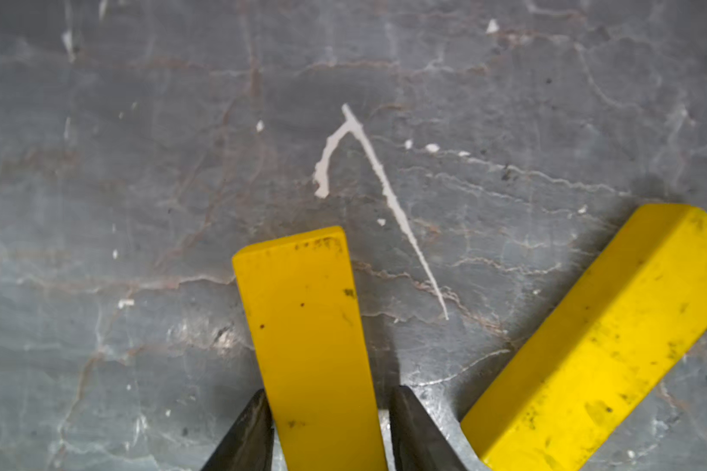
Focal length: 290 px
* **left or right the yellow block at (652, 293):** Right
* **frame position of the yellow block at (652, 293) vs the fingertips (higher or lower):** Higher
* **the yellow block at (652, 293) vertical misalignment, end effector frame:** 4 centimeters up
